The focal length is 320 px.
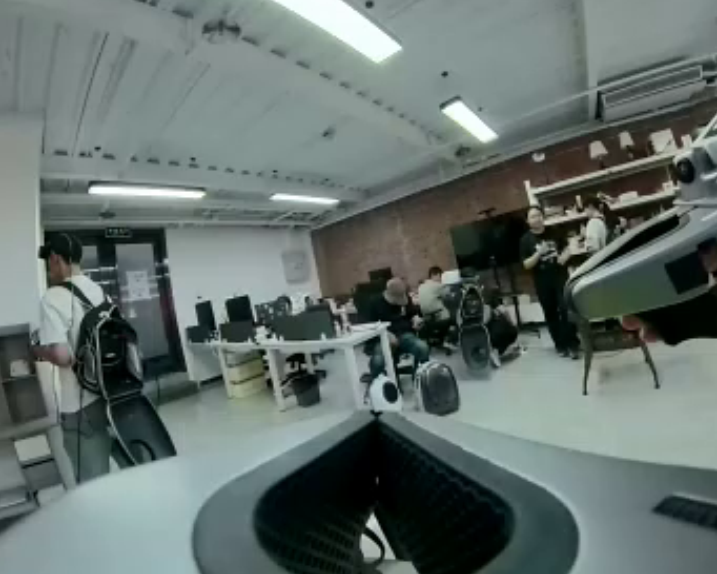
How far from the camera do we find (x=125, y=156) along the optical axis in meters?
2.711

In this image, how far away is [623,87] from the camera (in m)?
2.539

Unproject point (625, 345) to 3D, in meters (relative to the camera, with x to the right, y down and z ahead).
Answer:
(2.573, 0.638, 2.491)

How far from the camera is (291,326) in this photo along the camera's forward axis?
9.590ft

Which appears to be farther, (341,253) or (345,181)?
(341,253)

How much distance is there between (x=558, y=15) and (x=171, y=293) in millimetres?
5743

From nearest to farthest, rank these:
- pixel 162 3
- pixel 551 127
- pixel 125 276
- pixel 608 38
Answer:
pixel 162 3 → pixel 608 38 → pixel 551 127 → pixel 125 276

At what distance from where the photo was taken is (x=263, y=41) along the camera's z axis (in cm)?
172.0

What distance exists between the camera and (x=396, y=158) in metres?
4.369

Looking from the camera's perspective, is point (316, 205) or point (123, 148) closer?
point (123, 148)

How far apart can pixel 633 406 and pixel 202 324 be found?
489.6 centimetres

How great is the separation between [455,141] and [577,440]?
12.398 feet

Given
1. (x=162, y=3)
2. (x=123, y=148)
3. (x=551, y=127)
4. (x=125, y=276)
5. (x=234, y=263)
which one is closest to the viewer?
(x=162, y=3)

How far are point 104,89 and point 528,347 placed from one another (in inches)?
187.37

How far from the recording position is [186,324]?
464.0 cm

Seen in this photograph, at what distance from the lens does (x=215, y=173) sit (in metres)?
3.627

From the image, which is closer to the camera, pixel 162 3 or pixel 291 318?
pixel 162 3

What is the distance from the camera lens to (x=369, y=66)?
2201 mm

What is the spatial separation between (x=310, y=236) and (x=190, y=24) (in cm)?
455.9

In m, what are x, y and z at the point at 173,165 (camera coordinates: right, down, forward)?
(-2.130, -1.344, 3.191)

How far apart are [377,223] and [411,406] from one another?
3.502 metres

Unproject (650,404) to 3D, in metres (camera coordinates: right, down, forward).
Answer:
(1.876, 0.826, 1.550)

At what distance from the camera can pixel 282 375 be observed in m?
3.691
